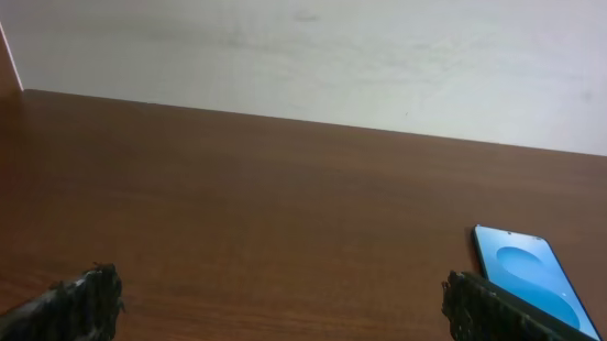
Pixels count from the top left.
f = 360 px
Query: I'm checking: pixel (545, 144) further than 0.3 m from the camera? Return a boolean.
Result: true
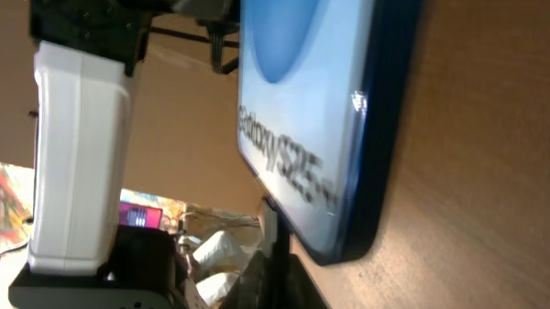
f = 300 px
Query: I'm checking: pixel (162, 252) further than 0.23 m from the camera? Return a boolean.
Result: true
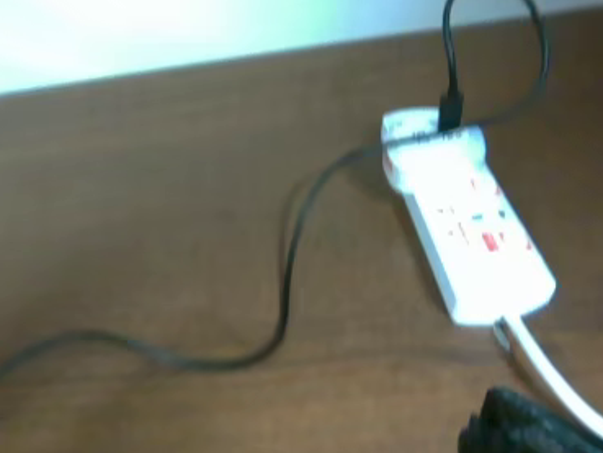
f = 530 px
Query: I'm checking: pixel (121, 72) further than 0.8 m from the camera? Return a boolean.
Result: false
